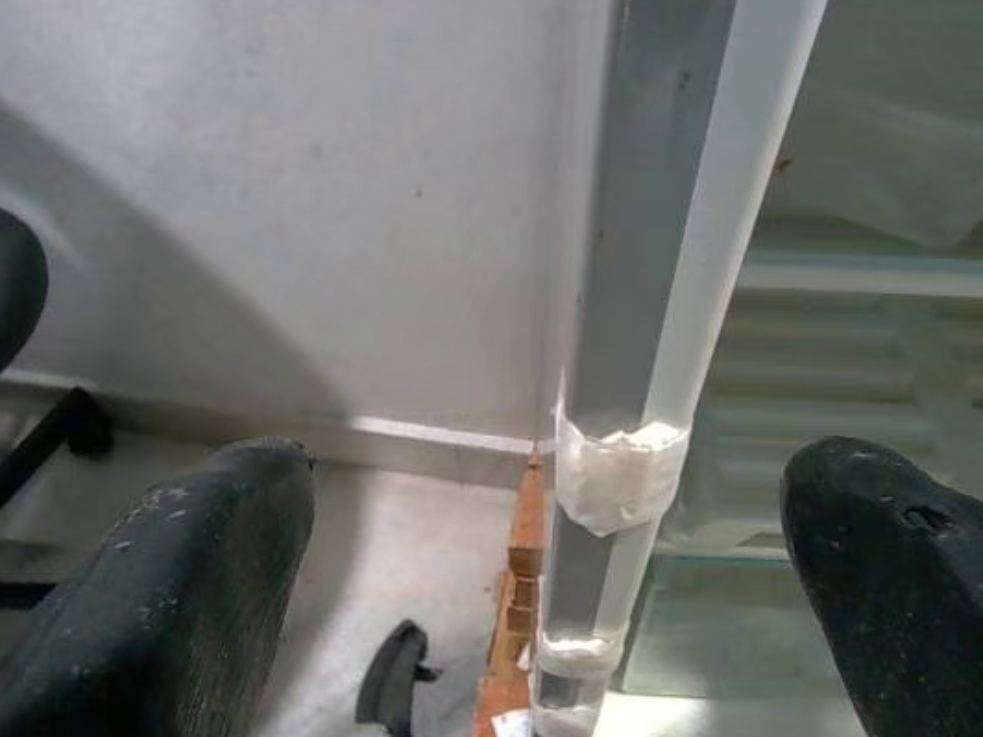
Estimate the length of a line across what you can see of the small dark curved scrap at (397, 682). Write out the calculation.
True size ≈ 11.1 cm
Edges: (379, 726), (421, 628)
Size in the image = √((421 - 379)² + (726 - 628)²) = 107 px
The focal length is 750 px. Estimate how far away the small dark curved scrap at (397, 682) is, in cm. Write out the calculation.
Depth = focal length × true size / size in the image = 750 × 11.1 / 107 = 77.8 cm
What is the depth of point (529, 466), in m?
0.89
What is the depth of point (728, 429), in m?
0.40
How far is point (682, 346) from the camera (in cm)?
16.0
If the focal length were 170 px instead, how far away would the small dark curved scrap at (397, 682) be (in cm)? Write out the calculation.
Depth = focal length × true size / size in the image = 170 × 11.1 / 107 = 17.6 cm
